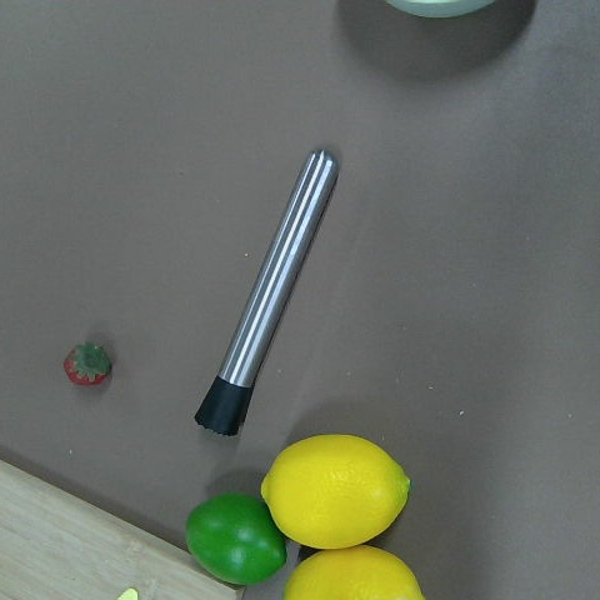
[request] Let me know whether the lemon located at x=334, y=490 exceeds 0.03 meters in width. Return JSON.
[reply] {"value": true}
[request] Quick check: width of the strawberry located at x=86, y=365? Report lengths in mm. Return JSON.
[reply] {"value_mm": 32}
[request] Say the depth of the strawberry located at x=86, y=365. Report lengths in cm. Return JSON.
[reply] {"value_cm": 42.7}
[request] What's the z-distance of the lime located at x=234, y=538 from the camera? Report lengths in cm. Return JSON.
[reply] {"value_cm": 36.3}
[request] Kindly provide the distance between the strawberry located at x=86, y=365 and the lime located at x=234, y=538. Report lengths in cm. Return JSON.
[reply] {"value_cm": 16.7}
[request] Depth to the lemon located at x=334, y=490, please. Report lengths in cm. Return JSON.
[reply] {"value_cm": 33.6}
